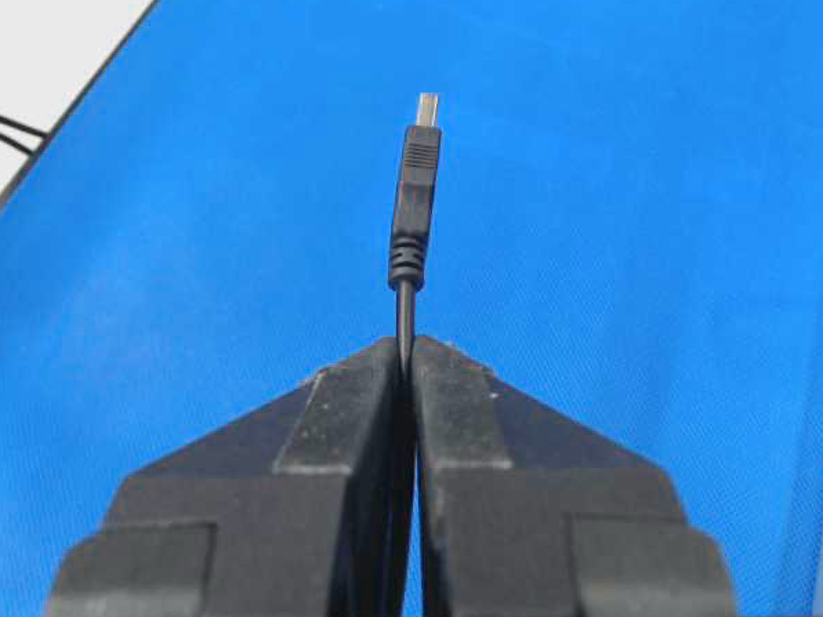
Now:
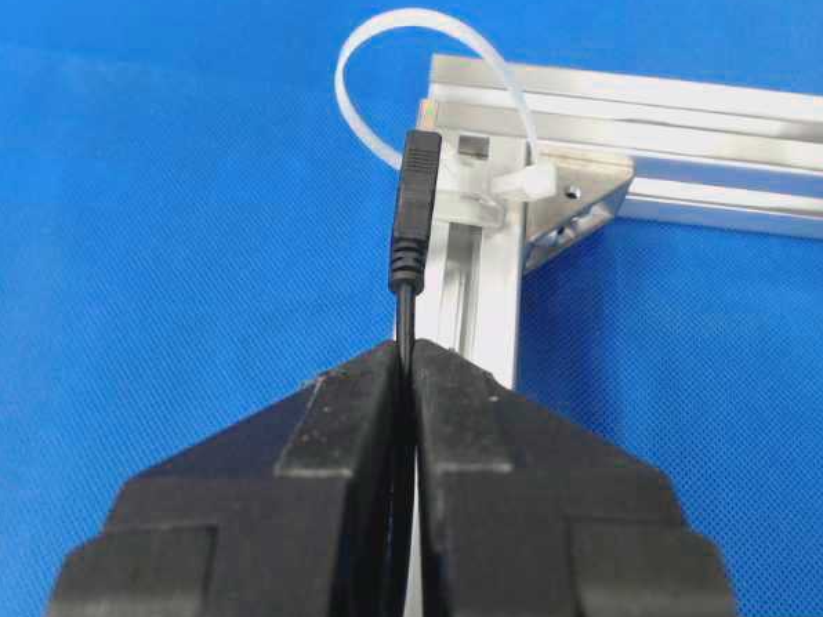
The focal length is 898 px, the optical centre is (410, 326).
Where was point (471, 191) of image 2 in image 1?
out of view
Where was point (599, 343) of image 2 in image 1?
out of view
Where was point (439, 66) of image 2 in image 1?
out of view
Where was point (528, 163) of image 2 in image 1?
out of view
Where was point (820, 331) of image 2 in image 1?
out of view
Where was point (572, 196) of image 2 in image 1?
out of view
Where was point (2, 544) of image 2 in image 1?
hidden
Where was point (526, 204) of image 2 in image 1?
out of view
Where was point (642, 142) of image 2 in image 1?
out of view
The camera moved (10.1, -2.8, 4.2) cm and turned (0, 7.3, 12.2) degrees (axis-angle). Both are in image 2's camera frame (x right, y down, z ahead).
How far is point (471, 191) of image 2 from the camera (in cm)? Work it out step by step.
Match in image 1: out of view, so can't triangulate
Depth by eye ≈ 21.8 cm
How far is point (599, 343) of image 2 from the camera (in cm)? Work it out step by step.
Match in image 1: out of view, so can't triangulate
Depth by eye ≈ 23.6 cm
